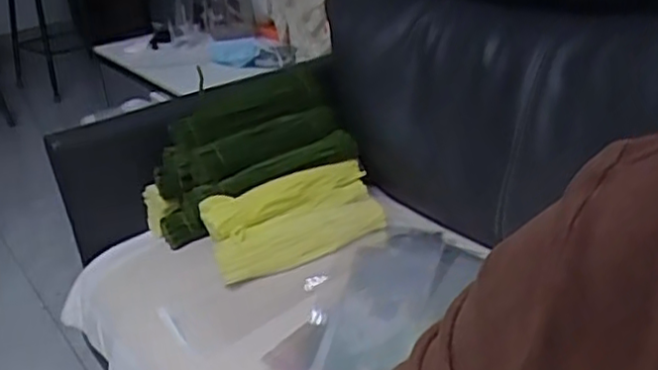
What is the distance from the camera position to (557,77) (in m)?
1.024

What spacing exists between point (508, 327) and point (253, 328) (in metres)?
0.747

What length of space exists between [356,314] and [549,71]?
0.464 m

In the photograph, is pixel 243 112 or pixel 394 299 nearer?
pixel 394 299

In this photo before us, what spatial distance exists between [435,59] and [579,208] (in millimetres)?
919

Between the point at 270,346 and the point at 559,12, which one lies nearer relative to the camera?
the point at 270,346

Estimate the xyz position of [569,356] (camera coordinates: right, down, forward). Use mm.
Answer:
(97, 70, 279)

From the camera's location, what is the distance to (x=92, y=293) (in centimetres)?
118.5

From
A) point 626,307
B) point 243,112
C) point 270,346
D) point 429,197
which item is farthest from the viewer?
point 243,112

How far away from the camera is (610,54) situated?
964 millimetres

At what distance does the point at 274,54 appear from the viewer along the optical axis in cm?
158.5

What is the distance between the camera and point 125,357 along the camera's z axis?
40.85 inches

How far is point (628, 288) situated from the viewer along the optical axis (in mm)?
263

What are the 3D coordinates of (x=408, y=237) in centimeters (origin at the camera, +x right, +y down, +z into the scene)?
(13.8, 9.2, 119.5)

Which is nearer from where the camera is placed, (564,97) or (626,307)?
(626,307)

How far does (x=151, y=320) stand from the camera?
104.6cm

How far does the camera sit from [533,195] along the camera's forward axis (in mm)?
998

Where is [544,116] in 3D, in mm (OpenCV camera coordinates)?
(318, -102, 1017)

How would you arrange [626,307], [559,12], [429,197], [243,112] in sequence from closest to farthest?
[626,307] → [559,12] → [429,197] → [243,112]

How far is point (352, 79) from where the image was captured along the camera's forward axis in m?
1.321

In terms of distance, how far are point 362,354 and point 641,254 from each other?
69.8 cm

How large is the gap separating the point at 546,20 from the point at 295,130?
505 millimetres

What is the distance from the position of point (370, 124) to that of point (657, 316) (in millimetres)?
1056
